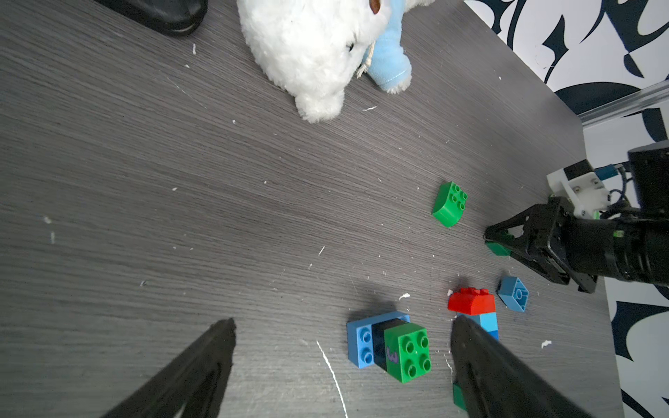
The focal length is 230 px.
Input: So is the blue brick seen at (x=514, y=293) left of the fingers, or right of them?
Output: Right, I think.
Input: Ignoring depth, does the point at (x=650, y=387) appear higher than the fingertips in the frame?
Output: No.
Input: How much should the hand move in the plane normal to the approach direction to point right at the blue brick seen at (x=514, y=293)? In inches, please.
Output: To line the gripper up with the blue brick seen at (x=514, y=293) in its own frame, it should move 9.6 inches to the right and 6.7 inches down.
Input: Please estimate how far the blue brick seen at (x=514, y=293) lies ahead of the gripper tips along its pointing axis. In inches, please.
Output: 6.9 inches or so.
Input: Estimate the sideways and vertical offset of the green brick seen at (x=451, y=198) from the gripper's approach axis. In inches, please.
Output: It's 5.6 inches to the right and 1.7 inches down.
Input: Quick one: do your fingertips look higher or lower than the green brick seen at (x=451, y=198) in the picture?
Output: In the picture, the fingertips appear lower than the green brick seen at (x=451, y=198).
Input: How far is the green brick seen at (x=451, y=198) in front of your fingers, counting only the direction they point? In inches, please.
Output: About 8.2 inches.
